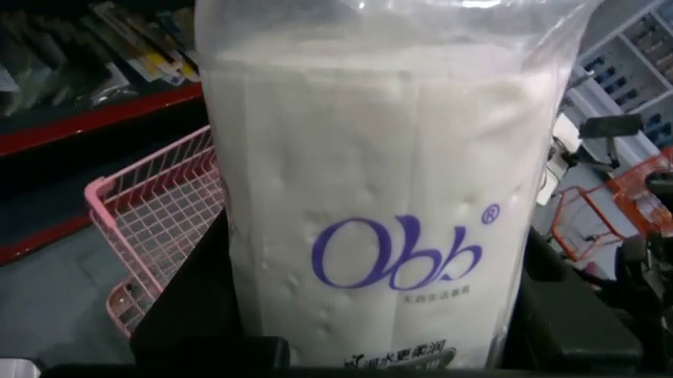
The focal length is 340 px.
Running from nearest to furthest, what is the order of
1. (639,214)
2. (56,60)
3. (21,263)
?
(56,60) → (21,263) → (639,214)

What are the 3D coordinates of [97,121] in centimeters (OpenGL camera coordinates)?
(-54.2, 16.3, -81.2)

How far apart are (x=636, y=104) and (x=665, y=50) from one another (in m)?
0.427

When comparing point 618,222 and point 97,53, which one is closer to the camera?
point 97,53

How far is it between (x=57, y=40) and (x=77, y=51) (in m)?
0.041

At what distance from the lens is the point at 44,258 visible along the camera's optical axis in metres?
1.007

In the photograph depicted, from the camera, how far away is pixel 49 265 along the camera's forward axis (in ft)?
3.306

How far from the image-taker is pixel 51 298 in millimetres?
978

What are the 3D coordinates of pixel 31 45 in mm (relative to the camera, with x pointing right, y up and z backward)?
(-636, 311, -747)

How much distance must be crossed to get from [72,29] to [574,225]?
295.9 cm

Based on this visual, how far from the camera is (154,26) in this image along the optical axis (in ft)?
3.158

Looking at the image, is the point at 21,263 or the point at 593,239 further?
the point at 593,239

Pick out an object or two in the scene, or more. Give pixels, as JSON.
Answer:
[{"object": "white tissue pack", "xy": [368, 189]}]

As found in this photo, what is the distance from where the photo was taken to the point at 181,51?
3.179ft

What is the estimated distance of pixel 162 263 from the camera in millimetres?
1080

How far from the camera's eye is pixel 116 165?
1128 millimetres

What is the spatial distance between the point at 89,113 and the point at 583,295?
965 mm

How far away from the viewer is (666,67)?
9.076 feet
